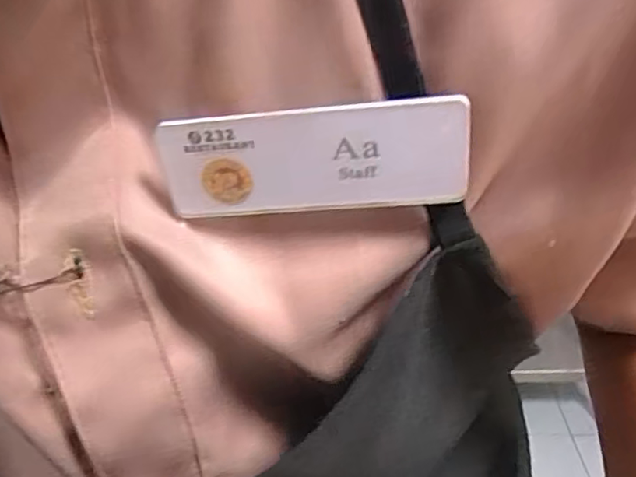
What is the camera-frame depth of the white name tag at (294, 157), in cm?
14.7
